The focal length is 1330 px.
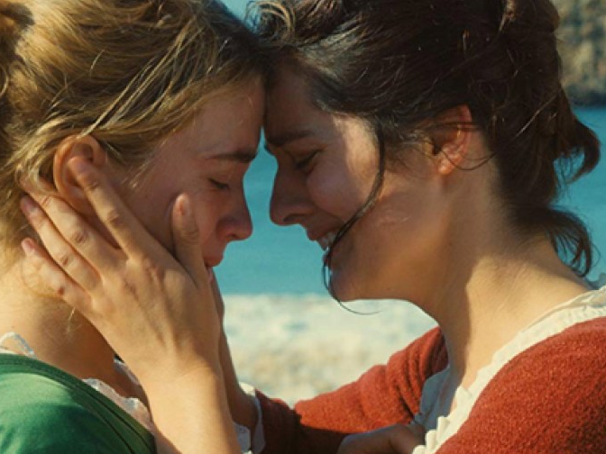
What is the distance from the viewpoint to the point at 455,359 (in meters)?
2.79

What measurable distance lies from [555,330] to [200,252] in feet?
2.17

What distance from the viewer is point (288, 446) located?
3.23 metres

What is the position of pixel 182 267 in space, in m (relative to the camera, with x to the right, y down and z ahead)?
(-0.22, 0.07, 2.44)

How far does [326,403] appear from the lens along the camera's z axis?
10.9 feet

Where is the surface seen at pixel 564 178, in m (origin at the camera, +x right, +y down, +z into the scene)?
(0.58, -0.11, 2.97)

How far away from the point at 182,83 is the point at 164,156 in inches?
5.5

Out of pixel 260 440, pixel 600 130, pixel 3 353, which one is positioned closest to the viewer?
pixel 3 353

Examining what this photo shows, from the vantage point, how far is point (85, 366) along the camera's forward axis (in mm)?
2505

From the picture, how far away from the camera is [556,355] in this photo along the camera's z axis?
7.26 feet

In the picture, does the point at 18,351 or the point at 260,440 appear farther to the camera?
the point at 260,440

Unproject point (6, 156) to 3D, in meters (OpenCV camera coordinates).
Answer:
(-0.54, -0.13, 2.41)

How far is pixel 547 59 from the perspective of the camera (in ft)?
8.87

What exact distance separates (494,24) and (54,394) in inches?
45.0

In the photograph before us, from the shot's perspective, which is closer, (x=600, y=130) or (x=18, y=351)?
(x=18, y=351)

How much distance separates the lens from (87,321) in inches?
98.8

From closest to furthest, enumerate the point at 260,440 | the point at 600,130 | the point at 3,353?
1. the point at 3,353
2. the point at 260,440
3. the point at 600,130

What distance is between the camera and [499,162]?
2.67 meters

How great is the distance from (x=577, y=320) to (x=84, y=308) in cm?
89

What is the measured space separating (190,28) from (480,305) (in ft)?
2.62

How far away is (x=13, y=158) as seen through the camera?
2.40 m

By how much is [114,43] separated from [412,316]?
25.0 ft

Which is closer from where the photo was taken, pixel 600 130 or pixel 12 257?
pixel 12 257
